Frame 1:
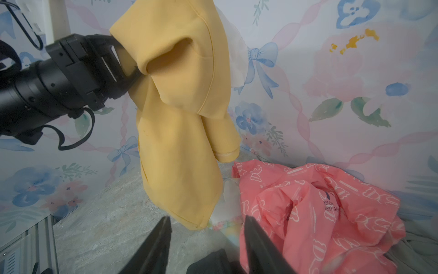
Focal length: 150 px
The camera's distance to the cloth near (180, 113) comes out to 21.3 centimeters.
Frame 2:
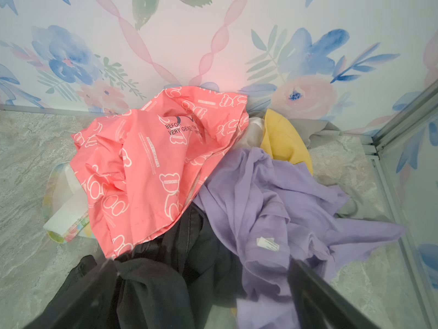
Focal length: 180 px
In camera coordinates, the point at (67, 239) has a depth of 32.0 centimeters.
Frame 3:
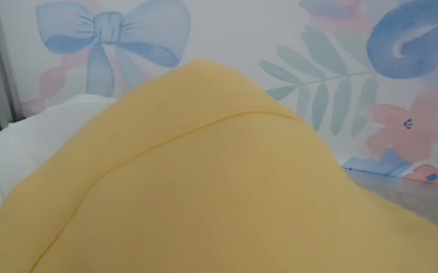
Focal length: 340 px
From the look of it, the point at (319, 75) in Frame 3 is 32.2 centimeters from the camera.
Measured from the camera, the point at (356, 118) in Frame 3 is 34.9 centimeters away.
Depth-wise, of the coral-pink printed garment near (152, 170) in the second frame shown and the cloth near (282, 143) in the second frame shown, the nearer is the coral-pink printed garment.
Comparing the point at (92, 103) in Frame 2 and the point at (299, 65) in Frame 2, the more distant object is the point at (92, 103) in Frame 2.
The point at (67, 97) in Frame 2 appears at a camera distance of 50.4 centimeters.
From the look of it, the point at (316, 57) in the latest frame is 31.1 centimeters from the camera.
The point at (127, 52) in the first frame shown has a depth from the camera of 18.9 centimeters.
